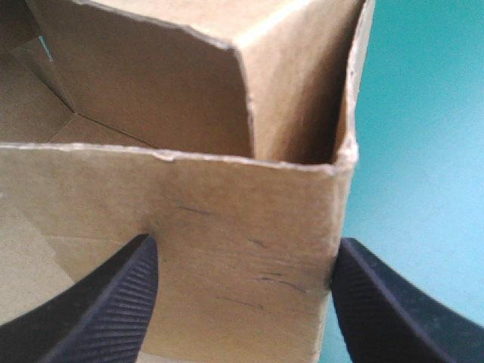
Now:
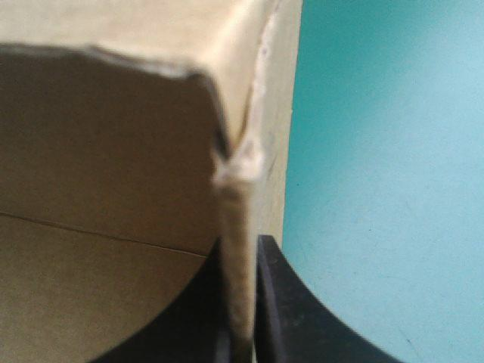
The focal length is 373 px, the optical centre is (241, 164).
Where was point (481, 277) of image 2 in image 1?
[473, 243]
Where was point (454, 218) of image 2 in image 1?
[463, 191]
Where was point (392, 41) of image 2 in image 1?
[448, 26]
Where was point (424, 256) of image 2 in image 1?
[425, 218]
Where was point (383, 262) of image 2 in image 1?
[386, 217]
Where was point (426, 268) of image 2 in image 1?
[424, 228]
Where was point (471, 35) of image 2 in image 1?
out of view
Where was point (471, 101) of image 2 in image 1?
out of view
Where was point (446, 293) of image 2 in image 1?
[436, 250]
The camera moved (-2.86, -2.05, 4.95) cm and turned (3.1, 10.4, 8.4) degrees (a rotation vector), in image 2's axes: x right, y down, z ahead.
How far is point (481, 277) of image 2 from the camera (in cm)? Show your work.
In image 1: (473, 243)
Lens distortion: small
Without the rotation = (473, 243) rotated by (-3.1, -10.4, -8.4) degrees = (399, 229)
Shift in x = 399 − 481 = -82 px
Pixels from centre = 399 − 241 = 158 px
Depth = (focal length × move right − pixels from centre × move ahead) ÷ shift = (373 × (-2.86) − 158 × 4.95) ÷ (-82) = (-1066.78 − 782.1) ÷ (-82) = -1848.88 ÷ (-82) = 22.5 cm
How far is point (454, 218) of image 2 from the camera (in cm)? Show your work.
In image 1: (463, 191)
Lens distortion: small
Without the rotation = (463, 191) rotated by (-3.1, -10.4, -8.4) degrees = (383, 183)
Shift in x = 383 − 454 = -71 px
Pixels from centre = 383 − 241 = 142 px
Depth = (focal length × move right − pixels from centre × move ahead) ÷ shift = (373 × (-2.86) − 142 × 4.95) ÷ (-71) = (-1066.78 − 702.9) ÷ (-71) = -1769.68 ÷ (-71) = 24.9 cm
